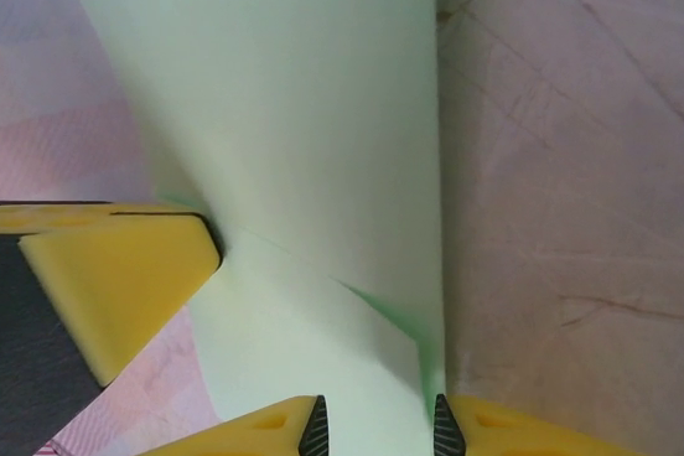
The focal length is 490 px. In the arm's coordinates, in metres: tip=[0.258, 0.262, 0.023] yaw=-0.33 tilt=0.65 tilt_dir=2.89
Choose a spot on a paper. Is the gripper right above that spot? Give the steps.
Paper: pixel (274, 60)
Going straight down, the gripper lands at: (419, 376)
Offset right in the picture ~ -0.033 m
Offset up in the picture ~ 0.062 m
Picture right, in the arm's axes = (cos(yaw), sin(yaw)) = (cos(-0.33), sin(-0.33)) = (0.946, -0.324)
Picture up, in the arm's axes = (-sin(yaw), cos(yaw)) = (0.324, 0.946)
Move = offset right * picture right + offset up * picture up = -0.033 * (0.946, -0.324) + 0.062 * (0.324, 0.946) = (-0.011, 0.069) m
Goal = tip + move = (0.258, 0.262) + (-0.011, 0.069) = (0.247, 0.331) m
Distance to move = sqrt((-0.011)**2 + 0.069**2) = 0.070 m
Lined up (within 0.02 m)? 0.070 >= 0.02, so no
